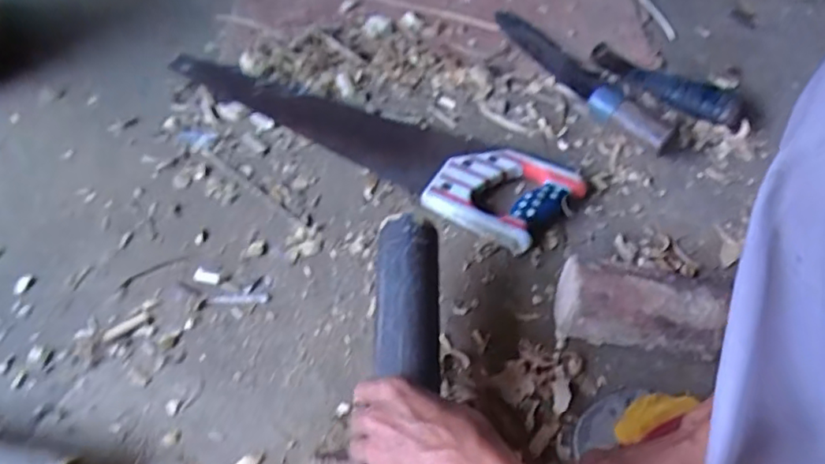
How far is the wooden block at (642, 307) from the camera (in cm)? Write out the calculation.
Opposite edges: (555, 294), (725, 326)
Physical span ~ 15.9 cm
Apparent span = sqrt((725 - 555)**2 + (326 - 294)**2) = 173 px
Focal length ~ 600 px
Depth = focal length * physical span / apparent span = 600 * 15.9 / 173 = 55.1 cm
